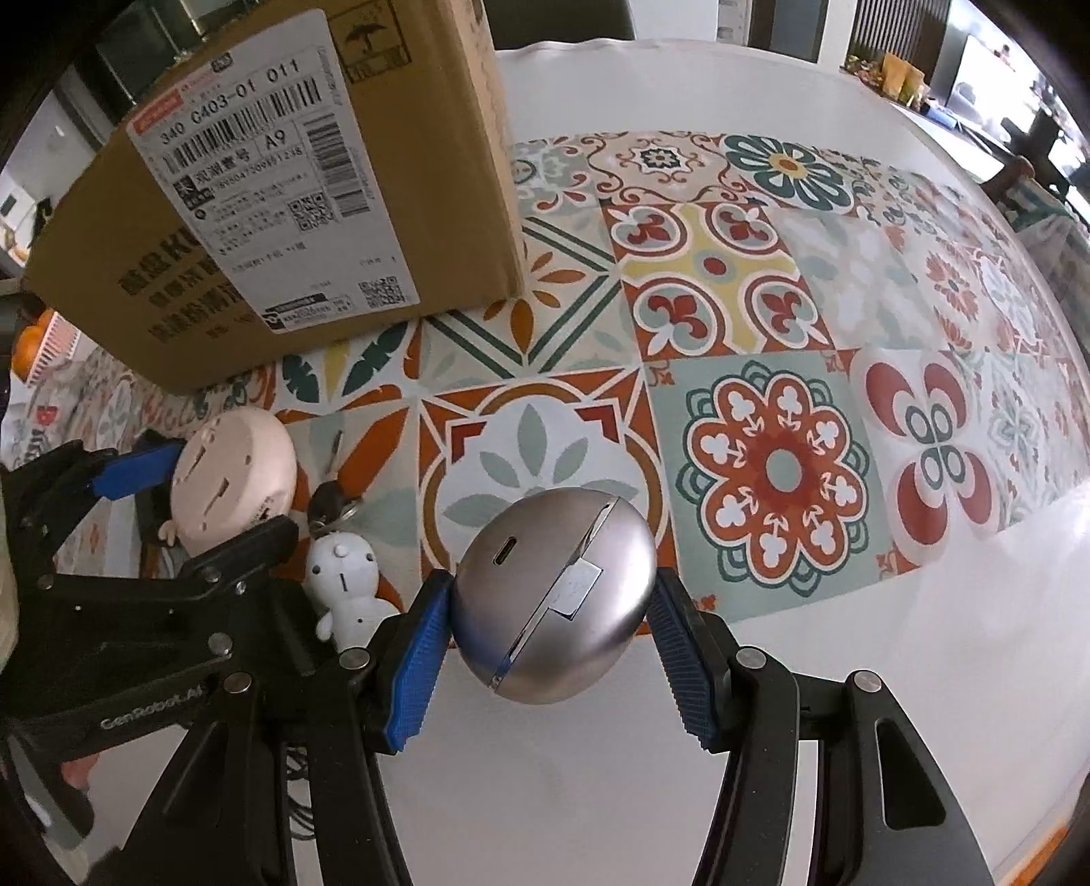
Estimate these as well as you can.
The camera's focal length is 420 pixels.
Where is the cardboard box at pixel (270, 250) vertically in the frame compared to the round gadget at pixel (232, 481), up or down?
up
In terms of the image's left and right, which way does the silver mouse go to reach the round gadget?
left
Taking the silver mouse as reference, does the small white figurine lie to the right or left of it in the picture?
left
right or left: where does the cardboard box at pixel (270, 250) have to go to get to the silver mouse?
right
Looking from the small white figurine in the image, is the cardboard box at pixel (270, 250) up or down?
up
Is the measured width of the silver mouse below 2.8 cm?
No.
